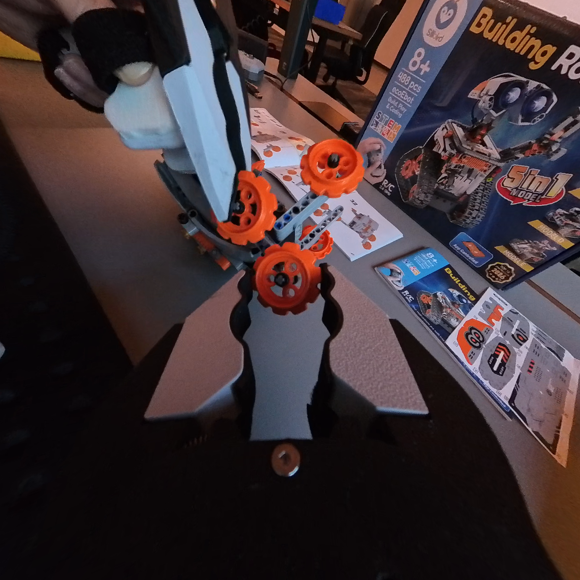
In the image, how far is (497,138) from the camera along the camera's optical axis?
11.24 inches

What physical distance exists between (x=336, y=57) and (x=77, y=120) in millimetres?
3086

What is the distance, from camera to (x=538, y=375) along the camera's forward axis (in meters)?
0.26

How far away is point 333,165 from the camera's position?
0.493 feet

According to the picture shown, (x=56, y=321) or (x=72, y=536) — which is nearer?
(x=72, y=536)

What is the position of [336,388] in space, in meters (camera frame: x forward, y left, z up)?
(0.070, -0.013, -0.029)

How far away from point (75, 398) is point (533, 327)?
466 mm

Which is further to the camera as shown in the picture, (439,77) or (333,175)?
(439,77)

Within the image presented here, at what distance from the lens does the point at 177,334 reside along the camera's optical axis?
8.7 centimetres

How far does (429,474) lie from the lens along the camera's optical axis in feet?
0.16

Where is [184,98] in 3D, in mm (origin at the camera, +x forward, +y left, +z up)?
(107, 47, 84)

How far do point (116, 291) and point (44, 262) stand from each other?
43mm

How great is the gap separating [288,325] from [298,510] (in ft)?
0.55

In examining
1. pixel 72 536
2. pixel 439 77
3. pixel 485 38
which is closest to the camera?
pixel 72 536

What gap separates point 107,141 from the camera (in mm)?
279

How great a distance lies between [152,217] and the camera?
0.765 ft

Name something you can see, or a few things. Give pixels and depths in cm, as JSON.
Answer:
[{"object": "large kit box", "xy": [470, 141], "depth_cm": 30.4}, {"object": "small blue booklet", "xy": [433, 291], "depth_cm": 29.3}, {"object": "sticker sheet", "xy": [517, 370], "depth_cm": 25.9}, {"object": "open instruction booklet", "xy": [351, 219], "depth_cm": 33.5}]

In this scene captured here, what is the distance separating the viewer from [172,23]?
0.10 m
